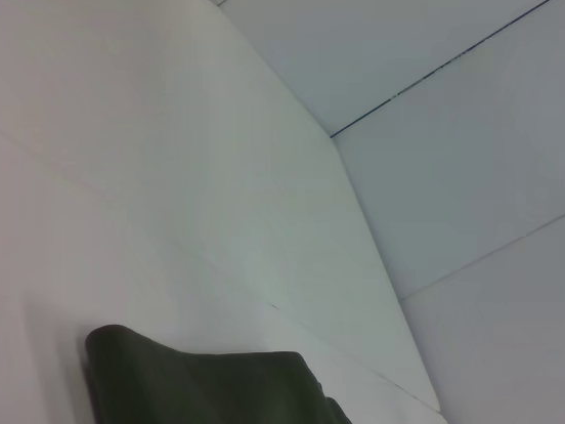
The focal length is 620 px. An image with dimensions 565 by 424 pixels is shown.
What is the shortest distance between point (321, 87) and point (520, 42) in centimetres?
33.4

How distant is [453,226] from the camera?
990mm

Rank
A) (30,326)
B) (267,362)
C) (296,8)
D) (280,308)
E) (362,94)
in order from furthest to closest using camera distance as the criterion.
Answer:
(362,94) > (296,8) > (280,308) > (267,362) > (30,326)

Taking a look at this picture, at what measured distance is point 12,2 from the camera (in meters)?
0.43

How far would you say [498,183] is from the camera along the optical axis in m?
0.97

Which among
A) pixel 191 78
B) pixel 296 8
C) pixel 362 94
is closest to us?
pixel 191 78

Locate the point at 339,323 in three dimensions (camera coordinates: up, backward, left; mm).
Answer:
(-121, -673, -62)

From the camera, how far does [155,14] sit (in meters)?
0.67

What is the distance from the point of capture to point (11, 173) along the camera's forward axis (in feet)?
1.09

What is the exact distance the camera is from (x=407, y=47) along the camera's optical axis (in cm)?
106.3

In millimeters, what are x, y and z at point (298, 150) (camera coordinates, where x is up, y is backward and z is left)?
(91, -917, -23)

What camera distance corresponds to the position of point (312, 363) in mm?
551

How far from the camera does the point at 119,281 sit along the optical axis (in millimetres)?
363

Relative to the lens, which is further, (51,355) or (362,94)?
(362,94)

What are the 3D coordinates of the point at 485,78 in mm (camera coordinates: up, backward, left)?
(224, -1054, -341)

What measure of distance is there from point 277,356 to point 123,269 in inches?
6.22

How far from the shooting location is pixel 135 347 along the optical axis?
1.047 feet

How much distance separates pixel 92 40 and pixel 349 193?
646 mm

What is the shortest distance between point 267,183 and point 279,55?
1.256 feet

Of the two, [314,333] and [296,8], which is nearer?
[314,333]

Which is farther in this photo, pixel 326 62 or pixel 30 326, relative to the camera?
pixel 326 62

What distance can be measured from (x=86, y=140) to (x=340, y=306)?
1.257ft

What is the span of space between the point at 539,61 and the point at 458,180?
0.23 metres
